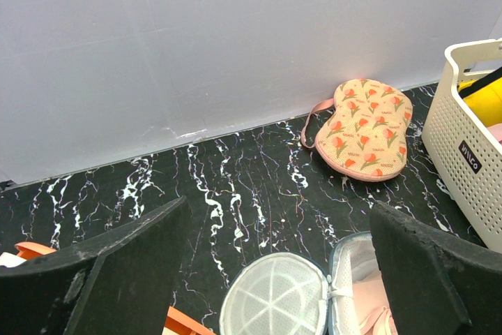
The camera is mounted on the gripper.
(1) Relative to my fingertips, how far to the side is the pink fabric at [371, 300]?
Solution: 5 inches to the right.
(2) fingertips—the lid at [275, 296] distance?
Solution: Approximately 12 inches.
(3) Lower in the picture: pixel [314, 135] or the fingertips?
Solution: The fingertips.
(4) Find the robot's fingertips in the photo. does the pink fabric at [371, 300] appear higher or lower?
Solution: Lower.
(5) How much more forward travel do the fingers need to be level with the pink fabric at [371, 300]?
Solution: Approximately 2 inches.
